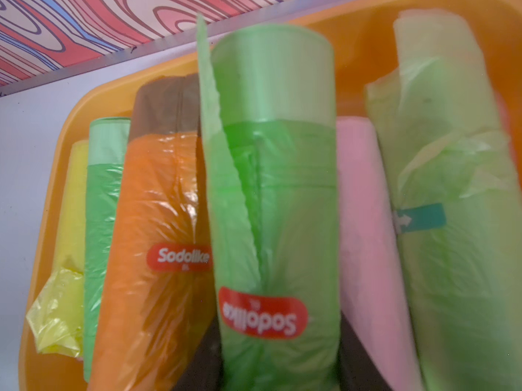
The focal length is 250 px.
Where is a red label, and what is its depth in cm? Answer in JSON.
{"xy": [263, 316], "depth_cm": 6.6}
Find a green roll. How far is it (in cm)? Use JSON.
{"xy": [480, 303], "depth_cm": 9.0}
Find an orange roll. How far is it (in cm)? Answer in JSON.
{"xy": [157, 307], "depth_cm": 9.6}
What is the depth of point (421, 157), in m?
0.105
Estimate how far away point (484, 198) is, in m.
0.095
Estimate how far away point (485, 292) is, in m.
0.090
